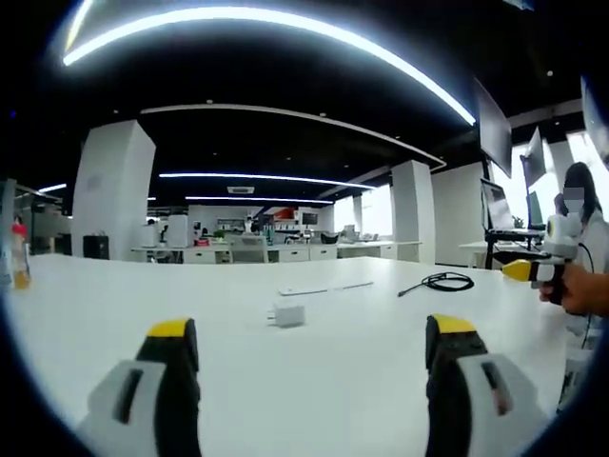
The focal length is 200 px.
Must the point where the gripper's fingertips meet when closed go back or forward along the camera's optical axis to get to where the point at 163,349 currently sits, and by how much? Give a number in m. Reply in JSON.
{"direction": "back", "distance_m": 0.063}

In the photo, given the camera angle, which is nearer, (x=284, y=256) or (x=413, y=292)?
(x=413, y=292)

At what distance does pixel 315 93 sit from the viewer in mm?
2324

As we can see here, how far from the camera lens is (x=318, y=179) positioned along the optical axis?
5.692 meters

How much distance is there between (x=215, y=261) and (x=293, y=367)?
2354 mm

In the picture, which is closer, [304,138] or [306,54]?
[306,54]

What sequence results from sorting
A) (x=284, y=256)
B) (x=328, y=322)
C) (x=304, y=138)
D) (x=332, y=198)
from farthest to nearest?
(x=332, y=198) > (x=304, y=138) > (x=284, y=256) > (x=328, y=322)

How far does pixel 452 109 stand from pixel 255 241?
11.834ft

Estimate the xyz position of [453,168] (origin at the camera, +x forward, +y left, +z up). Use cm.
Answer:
(438.3, -406.5, 167.4)

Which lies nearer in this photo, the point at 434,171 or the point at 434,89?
the point at 434,89

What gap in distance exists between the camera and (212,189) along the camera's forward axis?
17.868 feet

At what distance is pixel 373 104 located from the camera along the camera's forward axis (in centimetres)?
250.8

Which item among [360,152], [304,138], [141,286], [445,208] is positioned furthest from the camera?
[445,208]

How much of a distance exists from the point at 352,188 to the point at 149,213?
21.602 feet

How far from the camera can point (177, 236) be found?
2077 mm

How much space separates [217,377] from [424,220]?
492.0 centimetres

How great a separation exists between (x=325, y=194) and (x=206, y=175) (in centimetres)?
355.6

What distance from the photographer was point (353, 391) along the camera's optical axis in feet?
0.477

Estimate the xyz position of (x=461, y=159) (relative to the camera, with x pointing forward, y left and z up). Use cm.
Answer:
(380.7, -392.4, 174.5)

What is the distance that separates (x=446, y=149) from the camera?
11.668 feet

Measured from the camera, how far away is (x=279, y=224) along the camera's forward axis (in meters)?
6.268

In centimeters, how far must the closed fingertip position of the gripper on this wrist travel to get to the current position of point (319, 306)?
31.7

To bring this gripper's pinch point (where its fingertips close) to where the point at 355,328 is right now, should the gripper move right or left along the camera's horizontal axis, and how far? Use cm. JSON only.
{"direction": "right", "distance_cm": 7.9}

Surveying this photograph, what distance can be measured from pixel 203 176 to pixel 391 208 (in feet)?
18.152

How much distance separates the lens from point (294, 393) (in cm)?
14.7

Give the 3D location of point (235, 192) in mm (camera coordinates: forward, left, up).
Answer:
(5428, 2105, 997)

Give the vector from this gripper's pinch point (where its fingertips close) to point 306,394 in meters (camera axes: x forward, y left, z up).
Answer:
(0.021, -0.001, -0.113)
